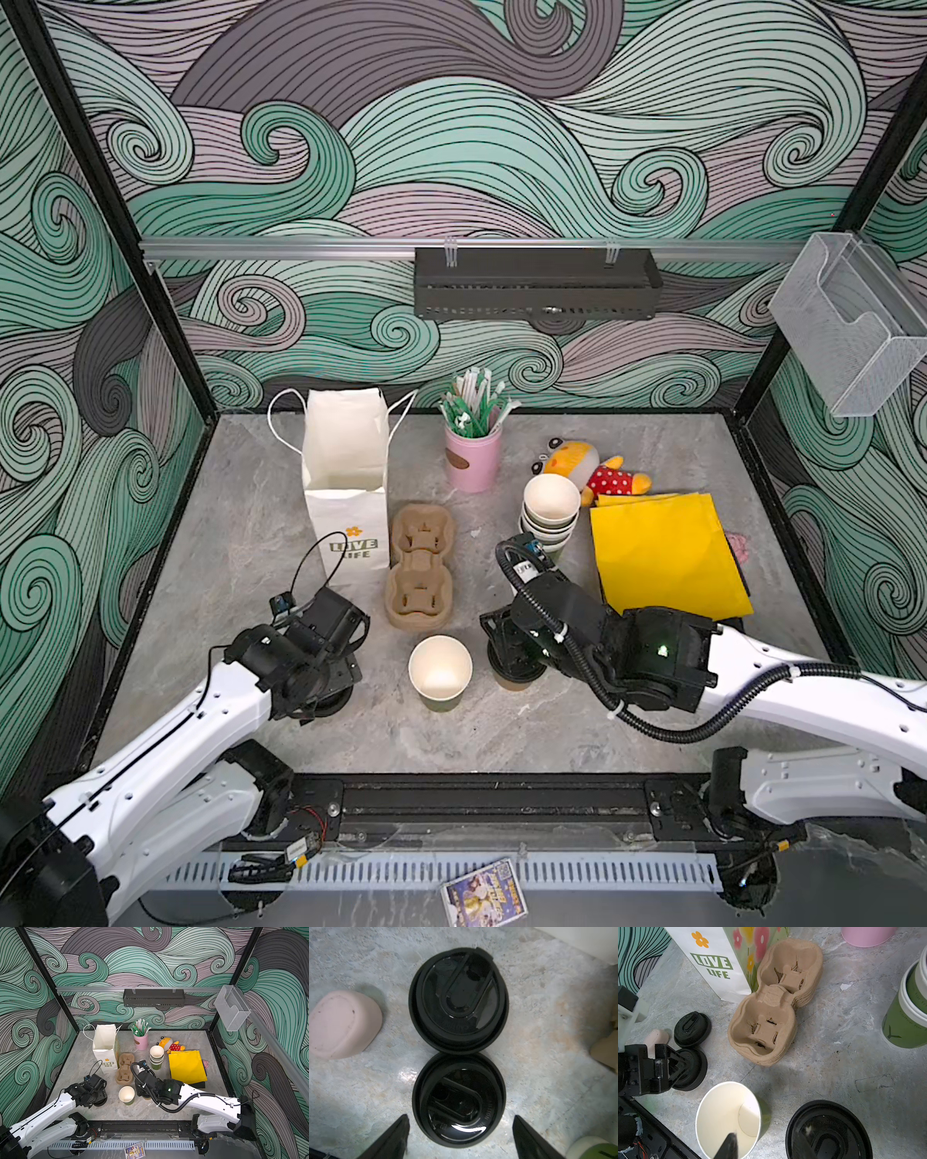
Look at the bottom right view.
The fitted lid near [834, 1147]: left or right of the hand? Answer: Right, that's it.
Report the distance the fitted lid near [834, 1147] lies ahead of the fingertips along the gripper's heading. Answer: That'd be 4.4 centimetres.
